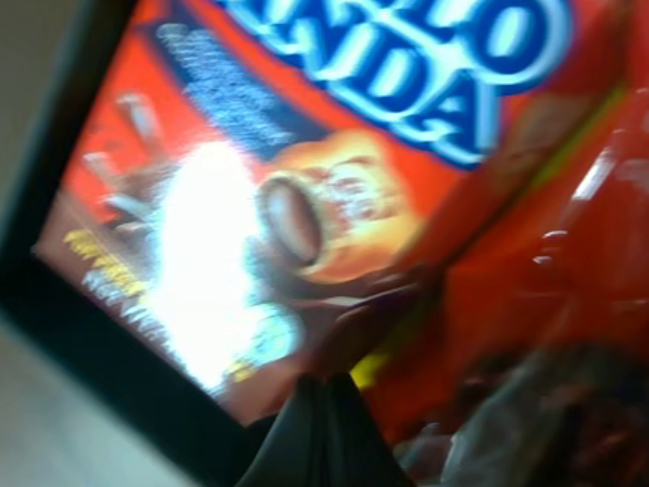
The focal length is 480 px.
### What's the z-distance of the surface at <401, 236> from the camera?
7.6 cm

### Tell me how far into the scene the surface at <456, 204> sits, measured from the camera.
7.5 cm

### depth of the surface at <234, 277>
8.6 cm

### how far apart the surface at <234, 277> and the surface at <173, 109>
3.0 cm

